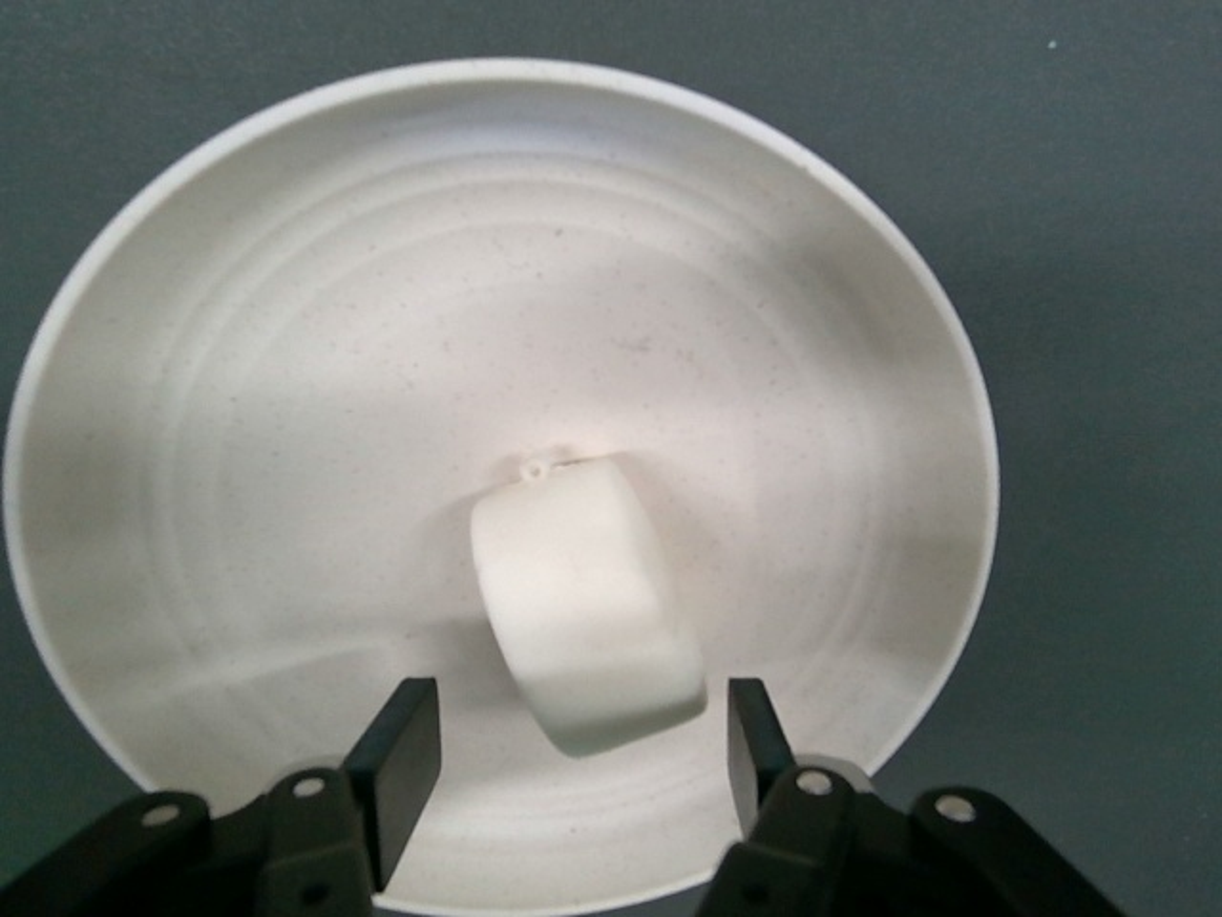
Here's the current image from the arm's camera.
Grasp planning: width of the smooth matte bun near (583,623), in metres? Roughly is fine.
I'd say 0.04 metres.
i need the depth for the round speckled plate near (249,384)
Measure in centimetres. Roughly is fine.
I'd estimate 16 centimetres.
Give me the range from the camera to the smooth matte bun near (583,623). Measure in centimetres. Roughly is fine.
The smooth matte bun near (583,623) sits about 14 centimetres away.
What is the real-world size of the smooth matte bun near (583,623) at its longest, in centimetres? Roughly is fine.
I'd say 6 centimetres.
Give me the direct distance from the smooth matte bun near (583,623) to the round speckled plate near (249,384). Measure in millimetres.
87 millimetres or so.
